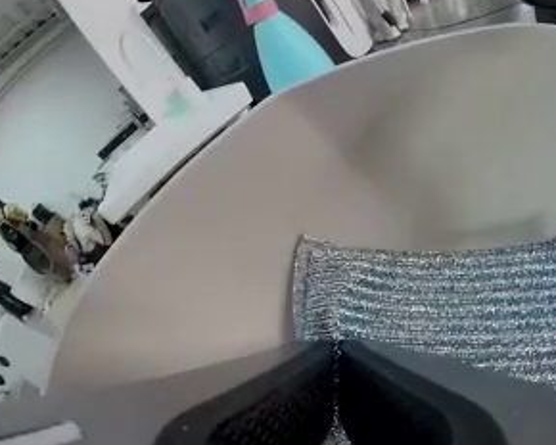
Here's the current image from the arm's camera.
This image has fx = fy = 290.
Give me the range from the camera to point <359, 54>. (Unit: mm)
1137 millimetres.
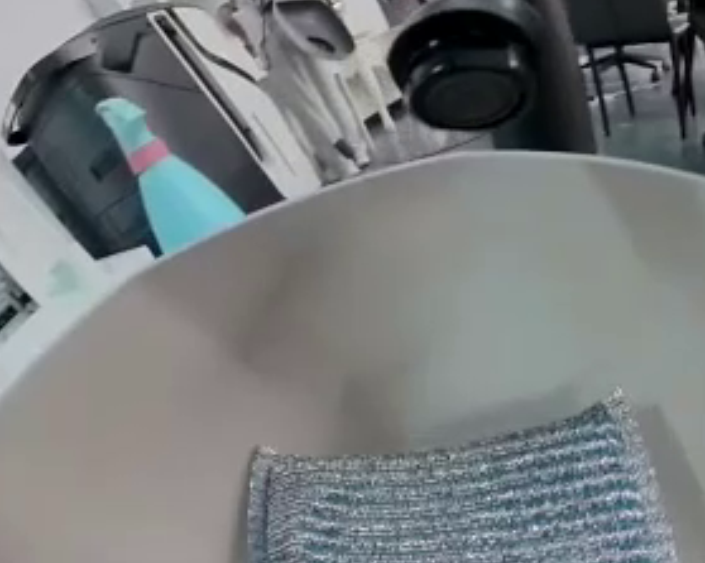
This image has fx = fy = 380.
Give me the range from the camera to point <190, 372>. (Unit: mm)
123 millimetres.
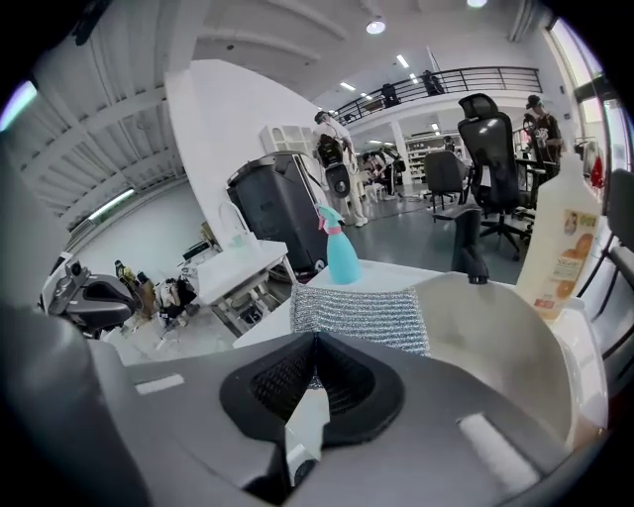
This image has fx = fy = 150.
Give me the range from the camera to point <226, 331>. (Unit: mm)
1483 millimetres.
